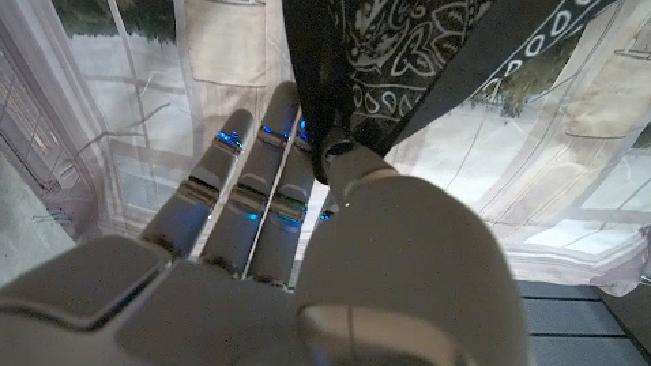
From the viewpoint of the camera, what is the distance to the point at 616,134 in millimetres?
520

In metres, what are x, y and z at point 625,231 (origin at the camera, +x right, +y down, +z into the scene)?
(0.610, 0.097, 0.670)

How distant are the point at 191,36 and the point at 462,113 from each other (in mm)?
404

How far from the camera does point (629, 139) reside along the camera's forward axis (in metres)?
0.531

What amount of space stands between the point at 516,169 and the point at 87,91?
2.387ft

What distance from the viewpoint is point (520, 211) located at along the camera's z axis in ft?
2.042

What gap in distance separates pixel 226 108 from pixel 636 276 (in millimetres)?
1064

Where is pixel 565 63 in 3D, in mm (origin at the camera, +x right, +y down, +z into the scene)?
(317, -145, 447)

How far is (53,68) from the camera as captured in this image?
458mm

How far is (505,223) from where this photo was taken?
0.650 metres

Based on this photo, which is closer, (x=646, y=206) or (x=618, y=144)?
(x=618, y=144)

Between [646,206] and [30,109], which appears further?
[646,206]

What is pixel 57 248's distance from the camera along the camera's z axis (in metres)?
0.849

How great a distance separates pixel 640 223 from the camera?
2.164 ft

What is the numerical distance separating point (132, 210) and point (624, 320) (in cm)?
242.2

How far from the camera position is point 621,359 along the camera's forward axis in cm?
166.4

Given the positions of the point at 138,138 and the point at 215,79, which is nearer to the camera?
the point at 215,79

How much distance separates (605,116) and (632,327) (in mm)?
1904

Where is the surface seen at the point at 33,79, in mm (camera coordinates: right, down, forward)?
(-469, -153, 461)

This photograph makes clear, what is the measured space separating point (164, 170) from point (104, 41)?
0.210 m

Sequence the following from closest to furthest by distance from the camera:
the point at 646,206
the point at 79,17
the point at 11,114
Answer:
the point at 79,17 → the point at 11,114 → the point at 646,206

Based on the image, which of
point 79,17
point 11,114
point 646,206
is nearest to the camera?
point 79,17

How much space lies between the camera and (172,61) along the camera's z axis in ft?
1.496
